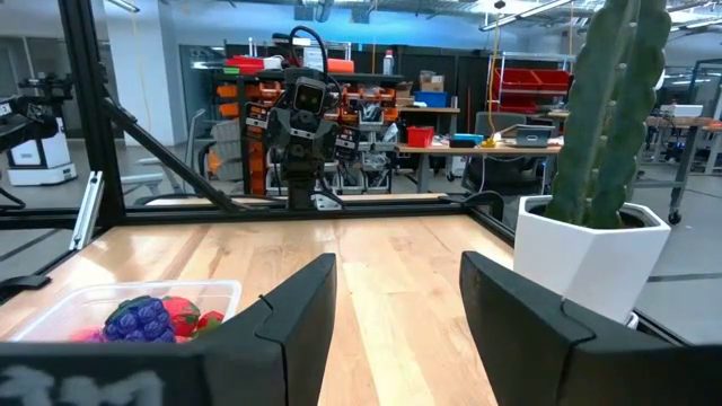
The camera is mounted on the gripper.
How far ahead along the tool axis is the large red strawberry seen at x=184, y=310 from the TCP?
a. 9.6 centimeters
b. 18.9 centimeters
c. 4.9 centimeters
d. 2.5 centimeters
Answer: b
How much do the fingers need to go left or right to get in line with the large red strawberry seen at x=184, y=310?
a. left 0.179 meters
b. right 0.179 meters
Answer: a
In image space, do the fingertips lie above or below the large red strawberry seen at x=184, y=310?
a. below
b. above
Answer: b
